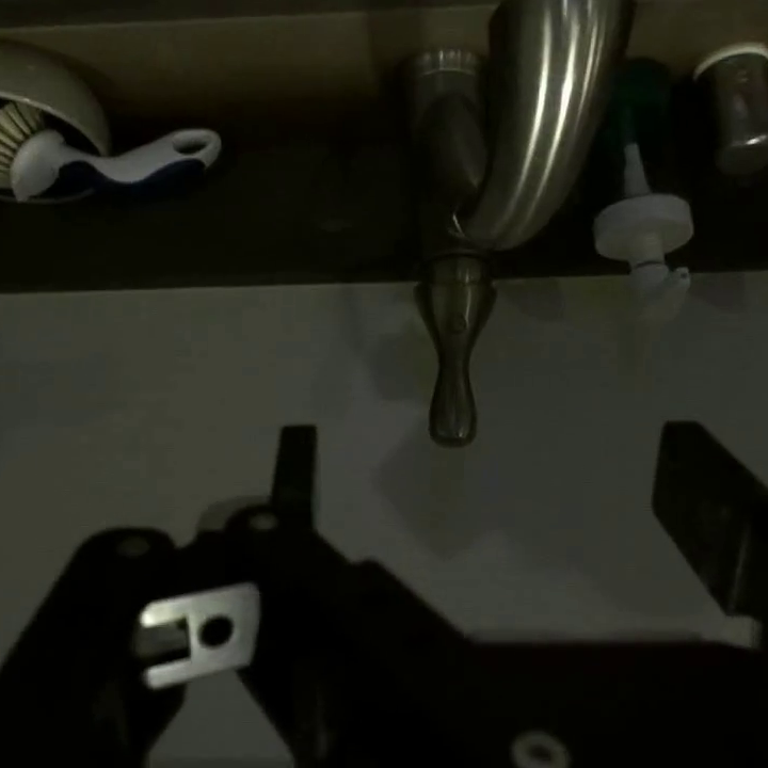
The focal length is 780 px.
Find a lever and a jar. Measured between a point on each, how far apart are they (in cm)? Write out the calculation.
Lever: at (454, 367), depth ~ 44.8 cm
Jar: at (742, 111), depth ~ 50.8 cm
Offset across the image ~ 25.7 cm
Depth offset = 50.8 - 44.8 = 6.0 cm
Total distance = sqrt(offset across the image**2 + depth offset**2) = sqrt(25.7**2 + 6.0**2) = 26.4 cm
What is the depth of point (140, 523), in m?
0.543
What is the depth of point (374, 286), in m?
0.589
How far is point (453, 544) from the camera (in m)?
0.527
